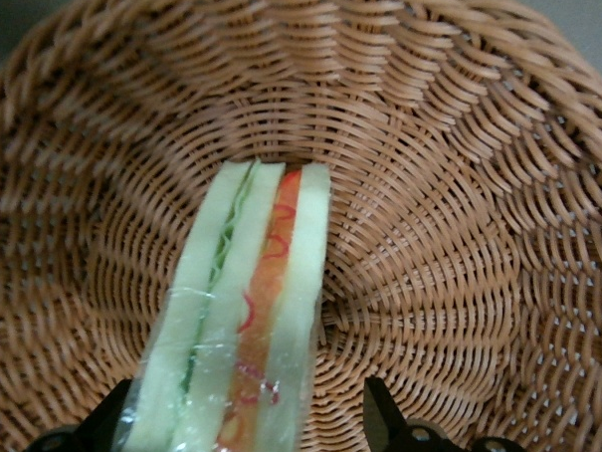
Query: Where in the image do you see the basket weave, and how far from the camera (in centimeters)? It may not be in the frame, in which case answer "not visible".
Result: (x=454, y=206), 18.3 centimeters
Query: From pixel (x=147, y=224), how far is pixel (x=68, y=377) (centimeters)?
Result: 8.7
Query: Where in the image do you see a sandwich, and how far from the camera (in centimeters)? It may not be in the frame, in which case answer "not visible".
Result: (x=246, y=316), 13.1 centimeters
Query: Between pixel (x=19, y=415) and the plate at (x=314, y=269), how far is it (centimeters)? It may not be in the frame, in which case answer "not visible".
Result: not visible
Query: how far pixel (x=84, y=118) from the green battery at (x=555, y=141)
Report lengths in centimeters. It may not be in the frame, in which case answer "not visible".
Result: not visible
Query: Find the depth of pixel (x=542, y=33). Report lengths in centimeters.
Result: 12.6
